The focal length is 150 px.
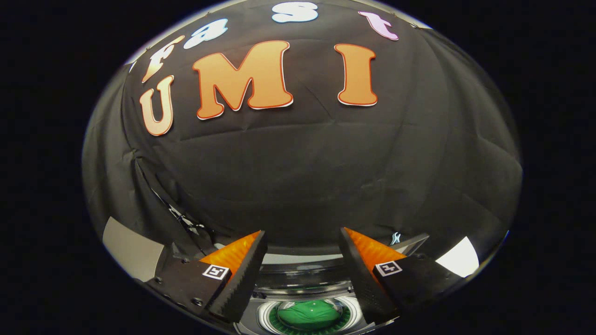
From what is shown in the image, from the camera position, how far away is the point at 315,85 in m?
0.447

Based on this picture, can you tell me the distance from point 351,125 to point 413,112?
0.325 m

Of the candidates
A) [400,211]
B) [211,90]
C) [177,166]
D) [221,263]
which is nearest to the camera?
[221,263]

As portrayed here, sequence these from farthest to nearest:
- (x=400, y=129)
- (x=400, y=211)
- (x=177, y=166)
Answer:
(x=400, y=211)
(x=177, y=166)
(x=400, y=129)

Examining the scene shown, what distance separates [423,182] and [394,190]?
7.61 inches

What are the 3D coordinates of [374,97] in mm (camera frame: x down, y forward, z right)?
(-337, 464, 279)

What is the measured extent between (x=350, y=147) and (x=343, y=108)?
0.177 meters

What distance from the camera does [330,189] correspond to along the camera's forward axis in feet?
2.238

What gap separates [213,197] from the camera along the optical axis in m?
0.721

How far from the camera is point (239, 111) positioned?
486mm

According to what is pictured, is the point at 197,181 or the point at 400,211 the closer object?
the point at 197,181

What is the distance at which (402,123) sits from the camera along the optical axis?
512 mm

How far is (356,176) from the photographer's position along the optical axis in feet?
2.131

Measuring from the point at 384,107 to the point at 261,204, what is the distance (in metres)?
0.755

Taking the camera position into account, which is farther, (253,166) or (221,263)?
(253,166)

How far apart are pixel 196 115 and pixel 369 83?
0.694 meters

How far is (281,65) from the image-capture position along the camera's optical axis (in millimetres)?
397

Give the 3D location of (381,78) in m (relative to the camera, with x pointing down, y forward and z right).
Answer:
(-0.426, 0.420, 0.311)

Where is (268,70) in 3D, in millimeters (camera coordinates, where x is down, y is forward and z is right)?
(-413, 407, -114)

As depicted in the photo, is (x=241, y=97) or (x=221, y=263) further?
(x=241, y=97)

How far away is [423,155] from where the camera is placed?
579 millimetres

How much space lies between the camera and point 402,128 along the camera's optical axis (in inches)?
20.70

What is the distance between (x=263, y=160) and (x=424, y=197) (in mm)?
907
